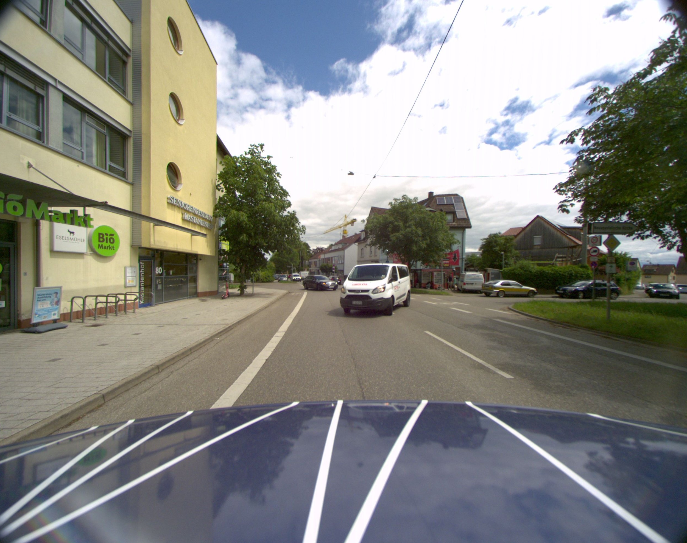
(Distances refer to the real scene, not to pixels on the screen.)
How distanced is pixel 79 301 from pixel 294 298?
36.0ft

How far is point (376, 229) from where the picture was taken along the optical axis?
23879 millimetres

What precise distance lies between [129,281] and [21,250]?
3631 mm

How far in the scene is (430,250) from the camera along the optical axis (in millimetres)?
25059

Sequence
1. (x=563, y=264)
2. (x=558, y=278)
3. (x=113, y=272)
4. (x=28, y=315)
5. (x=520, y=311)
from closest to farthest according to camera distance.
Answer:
(x=28, y=315) < (x=113, y=272) < (x=520, y=311) < (x=558, y=278) < (x=563, y=264)

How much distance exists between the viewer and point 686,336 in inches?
262

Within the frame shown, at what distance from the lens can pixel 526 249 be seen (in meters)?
31.4

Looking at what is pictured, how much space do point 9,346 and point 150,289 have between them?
6.00 meters

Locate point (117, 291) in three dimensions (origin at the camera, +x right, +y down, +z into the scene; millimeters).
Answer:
(-8735, 760, 9547)

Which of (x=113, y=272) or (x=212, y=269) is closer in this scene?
(x=113, y=272)

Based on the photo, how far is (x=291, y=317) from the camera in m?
9.81

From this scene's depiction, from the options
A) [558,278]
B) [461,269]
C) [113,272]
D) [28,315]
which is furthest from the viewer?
[461,269]

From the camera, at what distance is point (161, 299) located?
12.3 m

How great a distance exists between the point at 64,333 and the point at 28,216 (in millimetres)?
3400

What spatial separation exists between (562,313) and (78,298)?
1746cm

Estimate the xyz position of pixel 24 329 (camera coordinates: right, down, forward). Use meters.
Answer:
(-8.59, 1.56, 6.60)

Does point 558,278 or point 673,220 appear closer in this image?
point 673,220

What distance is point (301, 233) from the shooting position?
18.4m

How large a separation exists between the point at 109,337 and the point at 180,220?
290 inches

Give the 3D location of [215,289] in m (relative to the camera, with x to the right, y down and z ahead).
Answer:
(-9.63, 1.35, 18.60)

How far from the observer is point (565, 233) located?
28378 mm

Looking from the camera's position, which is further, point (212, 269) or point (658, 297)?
point (658, 297)

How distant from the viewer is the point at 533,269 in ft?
74.4
